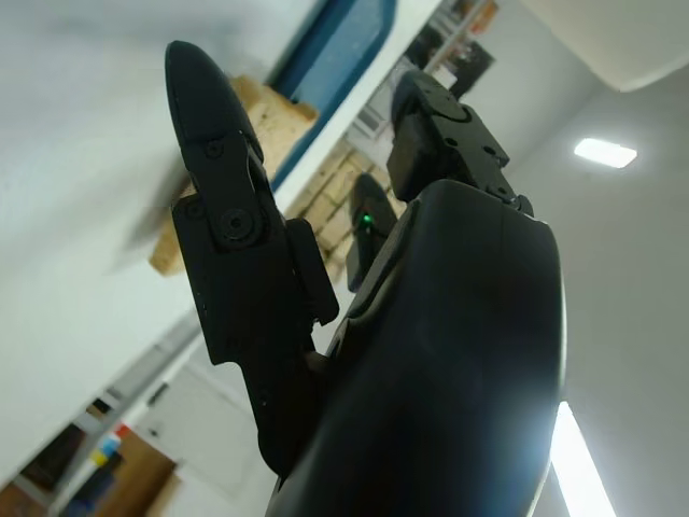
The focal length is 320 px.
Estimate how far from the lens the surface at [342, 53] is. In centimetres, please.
29.8
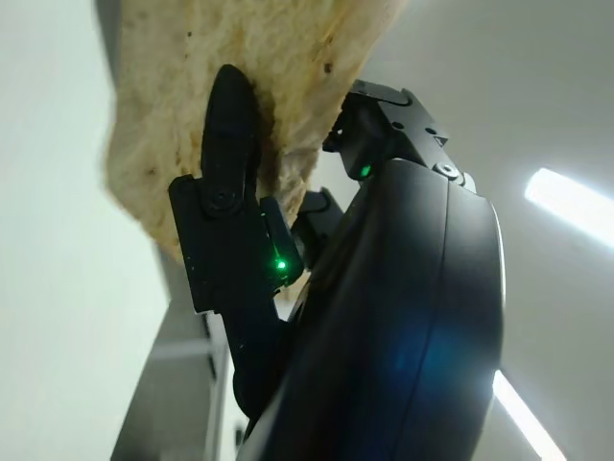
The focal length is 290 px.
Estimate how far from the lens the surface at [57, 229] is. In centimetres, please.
31.5
